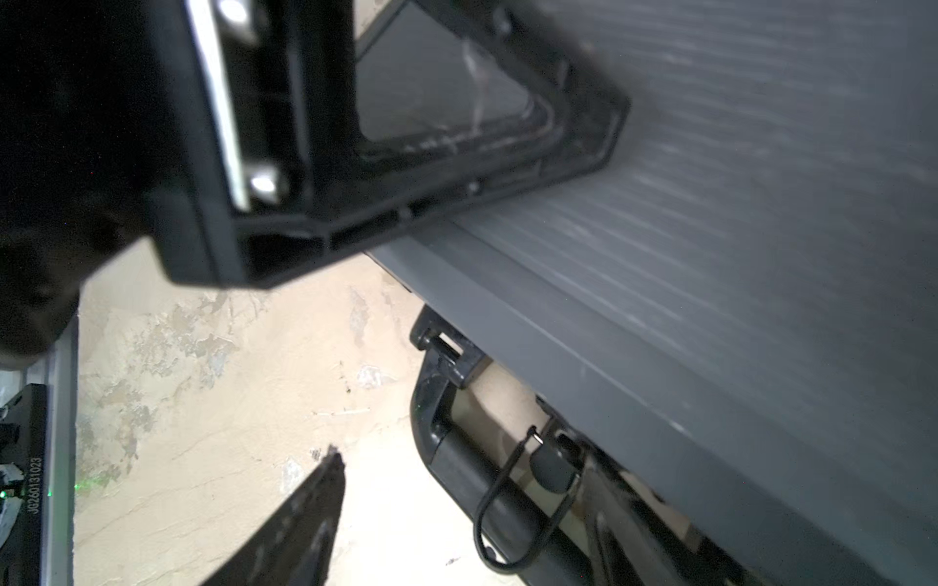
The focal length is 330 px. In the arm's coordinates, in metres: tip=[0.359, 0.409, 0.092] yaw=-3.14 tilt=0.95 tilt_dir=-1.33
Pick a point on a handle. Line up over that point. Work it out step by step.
Handle: at (482, 491)
Spot straight below the gripper: (501, 473)
Offset right in the image ≈ -0.009 m
Offset up in the image ≈ -0.006 m
Image right, in the arm's axes = (cos(yaw), sin(yaw)) = (cos(-3.14), sin(-3.14)) = (-1.000, -0.002)
Image up, in the arm's axes = (-sin(yaw), cos(yaw)) = (0.002, -1.000)
Move = offset right × image right + offset up × image up = -0.009 × (-1.000, -0.002) + (-0.006) × (0.002, -1.000) = (0.009, 0.006) m
Goal = tip + move = (0.359, 0.409) + (0.009, 0.006) = (0.368, 0.415) m
Length of the move = √(0.009² + 0.006²) = 0.011 m
Lined up to begin with (within 0.02 m)? 0.011 < 0.02, so yes
